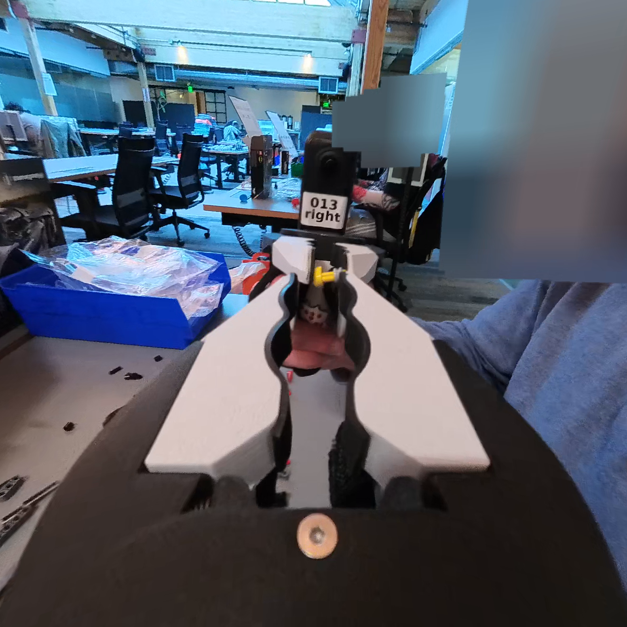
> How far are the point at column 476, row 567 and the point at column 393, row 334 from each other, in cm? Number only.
5.8
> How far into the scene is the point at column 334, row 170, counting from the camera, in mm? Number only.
269
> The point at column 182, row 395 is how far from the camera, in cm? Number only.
7.8
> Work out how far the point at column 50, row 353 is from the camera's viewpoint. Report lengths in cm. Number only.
51.7
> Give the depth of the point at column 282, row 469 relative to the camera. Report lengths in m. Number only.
0.353
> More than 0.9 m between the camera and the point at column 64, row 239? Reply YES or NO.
NO
